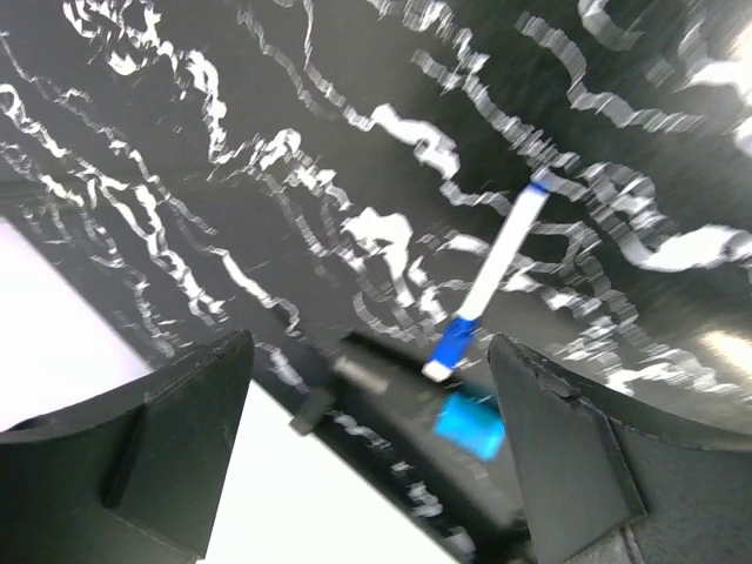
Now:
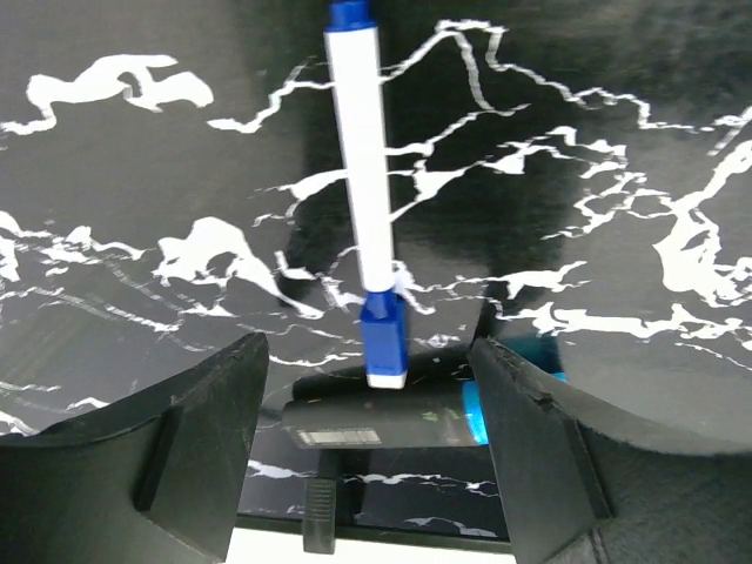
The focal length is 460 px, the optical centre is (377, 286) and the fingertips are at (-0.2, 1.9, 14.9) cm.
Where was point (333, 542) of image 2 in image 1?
[309, 431]
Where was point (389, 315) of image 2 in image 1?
[462, 335]
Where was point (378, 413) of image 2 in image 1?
[395, 375]
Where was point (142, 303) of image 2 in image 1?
[318, 231]
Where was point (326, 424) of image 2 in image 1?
[361, 362]
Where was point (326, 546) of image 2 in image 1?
[304, 430]
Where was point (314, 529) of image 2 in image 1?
[306, 415]
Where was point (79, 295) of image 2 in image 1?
[292, 200]
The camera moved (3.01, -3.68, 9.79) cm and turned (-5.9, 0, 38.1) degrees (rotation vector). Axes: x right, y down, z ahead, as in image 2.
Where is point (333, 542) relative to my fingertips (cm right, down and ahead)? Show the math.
In image 1: (309, 431)
Lens distortion: small
With the camera's turn undone = (309, 431) rotated by (5.9, 0, -38.1) degrees = (397, 394)
Disparity in y = 394 - 542 = -148 px
Pixels from centre = 394 - 286 = 108 px
Depth = (focal length * move down - pixels from centre * move ahead) / disparity = (460 * (-3.68) - 108 * 9.79) / (-148) = (-1692.8 - 1057.32) / (-148) = -2750.12 / (-148) = 18.6 cm
Right of the camera: about -1.8 cm
Down from the camera: about 10.5 cm
Offset = (right, down, depth) - fingertips = (-1.8, 10.5, 18.6) - (-0.2, 1.9, 14.9) = (-1.6, 8.6, 3.7) cm
Between the fingers? no
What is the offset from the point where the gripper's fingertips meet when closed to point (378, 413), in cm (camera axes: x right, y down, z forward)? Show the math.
In image 1: (395, 375)
Lens distortion: small
With the camera's turn undone = (395, 375) rotated by (5.9, 0, -38.1) degrees = (430, 300)
Disparity in y = 300 - 413 = -113 px
Pixels from centre = 300 - 286 = 14 px
Depth = (focal length * move down - pixels from centre * move ahead) / disparity = (460 * (-3.68) - 14 * 9.79) / (-113) = (-1692.8 - 137.06) / (-113) = -1829.86 / (-113) = 16.2 cm
Right of the camera = (x - centre x) * depth / focal length = (378 - 377) * 16.2 / 460 = 0.0 cm
Down from the camera = (y - centre y) * depth / focal length = (413 - 286) * 16.2 / 460 = 4.5 cm
Offset = (right, down, depth) - fingertips = (0.0, 4.5, 16.2) - (-0.2, 1.9, 14.9) = (0.2, 2.6, 1.3) cm
Between the fingers? no
